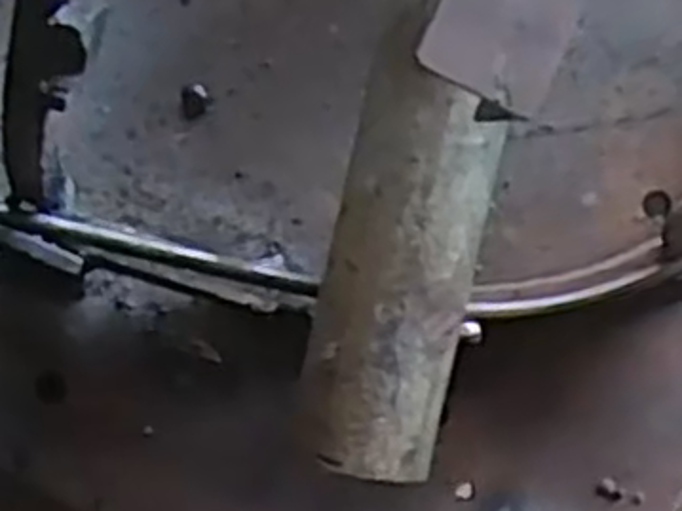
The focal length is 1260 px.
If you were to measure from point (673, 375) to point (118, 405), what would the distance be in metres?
0.14

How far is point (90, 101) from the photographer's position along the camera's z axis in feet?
1.06

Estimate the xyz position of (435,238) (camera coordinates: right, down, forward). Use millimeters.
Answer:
(20, -4, 275)

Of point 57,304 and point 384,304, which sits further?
point 57,304

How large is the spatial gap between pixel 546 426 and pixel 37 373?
0.431ft

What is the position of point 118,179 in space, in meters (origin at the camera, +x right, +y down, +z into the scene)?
(-0.058, -0.020, 0.324)

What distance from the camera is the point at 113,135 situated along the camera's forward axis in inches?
12.74

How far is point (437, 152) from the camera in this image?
10.82 inches

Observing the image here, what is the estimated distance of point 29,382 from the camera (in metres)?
0.32

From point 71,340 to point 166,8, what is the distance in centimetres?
9.0

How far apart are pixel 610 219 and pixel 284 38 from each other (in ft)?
0.31

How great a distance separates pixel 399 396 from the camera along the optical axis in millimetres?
273

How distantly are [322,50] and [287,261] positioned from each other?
56 millimetres

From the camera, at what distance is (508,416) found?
32.6 cm

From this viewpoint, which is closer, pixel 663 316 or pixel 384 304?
pixel 384 304

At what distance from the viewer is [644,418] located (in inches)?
12.85

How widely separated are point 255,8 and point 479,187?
0.09 metres

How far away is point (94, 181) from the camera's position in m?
0.32

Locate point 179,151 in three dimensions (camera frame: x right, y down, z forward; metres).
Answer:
(-0.042, -0.027, 0.325)

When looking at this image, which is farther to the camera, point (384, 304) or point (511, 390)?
point (511, 390)

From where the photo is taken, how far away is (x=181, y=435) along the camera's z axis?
0.32m
